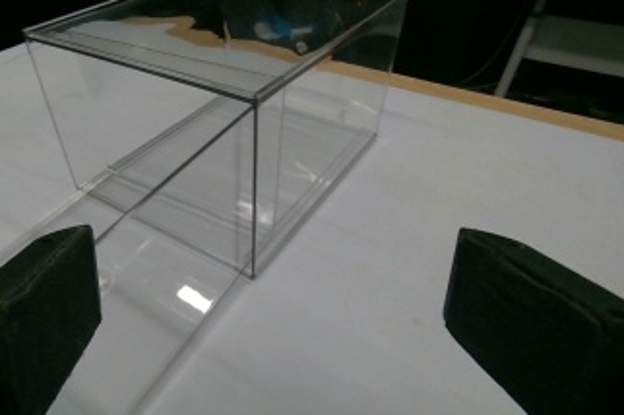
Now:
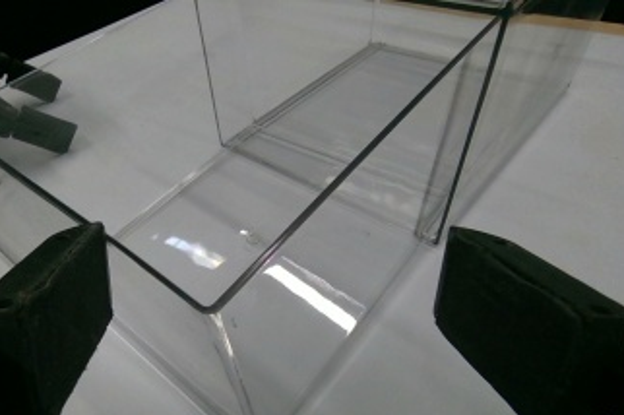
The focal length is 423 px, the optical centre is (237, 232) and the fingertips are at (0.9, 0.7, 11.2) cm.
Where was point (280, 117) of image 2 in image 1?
[134, 161]
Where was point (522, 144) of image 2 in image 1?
[336, 185]
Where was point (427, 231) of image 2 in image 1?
[246, 265]
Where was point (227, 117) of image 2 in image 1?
[79, 163]
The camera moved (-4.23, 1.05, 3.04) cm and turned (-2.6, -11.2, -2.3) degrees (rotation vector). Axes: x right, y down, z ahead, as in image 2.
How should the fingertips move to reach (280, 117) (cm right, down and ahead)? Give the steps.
Same point in image 1: (134, 161)
Lens distortion: small
With the camera's turn undone = (134, 161) rotated by (2.6, 11.2, 2.3) degrees = (221, 141)
Disparity in x = 221 − 280 = -59 px
Pixels from centre = 221 − 237 = -16 px
Depth = (focal length × move right − pixels from centre × move ahead) ÷ disparity = (423 × (-4.23) − (-16) × 3.04) ÷ (-59) = (-1789.29 − (-48.64)) ÷ (-59) = -1740.65 ÷ (-59) = 29.5 cm
Right of the camera = (x − centre x) × depth ÷ focal length = (280 − 237) × 29.5 ÷ 423 = 3.0 cm
Down from the camera = (y − centre y) × depth ÷ focal length = (117 − 232) × 29.5 ÷ 423 = -8.0 cm
From the fingertips = (right, down, depth) − fingertips = (3.0, -8.0, 29.5) − (0.9, 0.7, 11.2) = (2.1, -8.7, 18.3) cm
Between the fingers? no
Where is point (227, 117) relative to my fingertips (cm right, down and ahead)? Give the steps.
Same point in image 1: (79, 163)
Lens distortion: small
With the camera's turn undone = (79, 163) rotated by (2.6, 11.2, 2.3) degrees = (170, 143)
Disparity in x = 170 − 227 = -57 px
Pixels from centre = 170 − 237 = -67 px
Depth = (focal length × move right − pixels from centre × move ahead) ÷ disparity = (423 × (-4.23) − (-67) × 3.04) ÷ (-57) = (-1789.29 − (-203.68)) ÷ (-57) = -1585.61 ÷ (-57) = 27.8 cm
Right of the camera = (x − centre x) × depth ÷ focal length = (227 − 237) × 27.8 ÷ 423 = -0.7 cm
Down from the camera = (y − centre y) × depth ÷ focal length = (117 − 232) × 27.8 ÷ 423 = -7.6 cm
From the fingertips = (right, down, depth) − fingertips = (-0.7, -7.6, 27.8) − (0.9, 0.7, 11.2) = (-1.6, -8.3, 16.6) cm
Between the fingers? no
